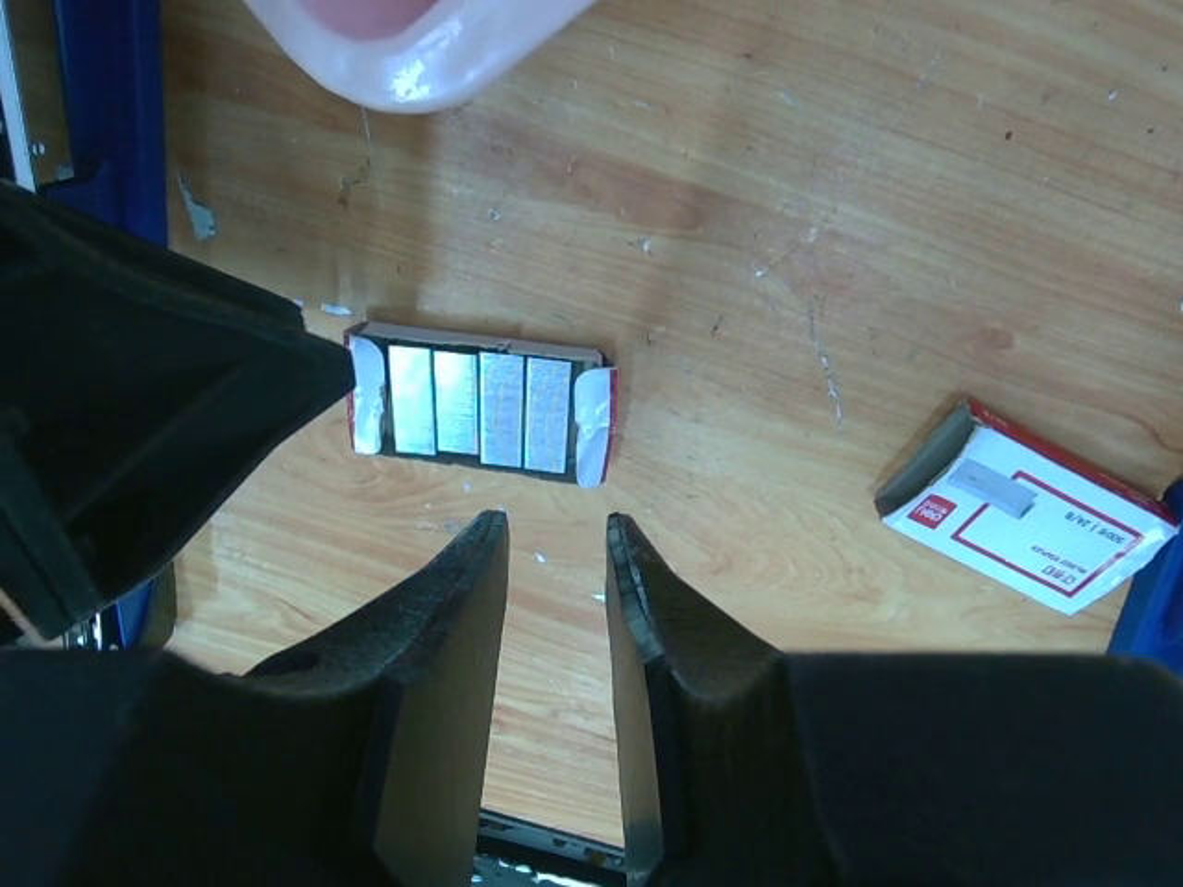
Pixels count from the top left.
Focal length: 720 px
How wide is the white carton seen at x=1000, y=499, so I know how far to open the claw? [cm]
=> Roughly 4.1 cm.
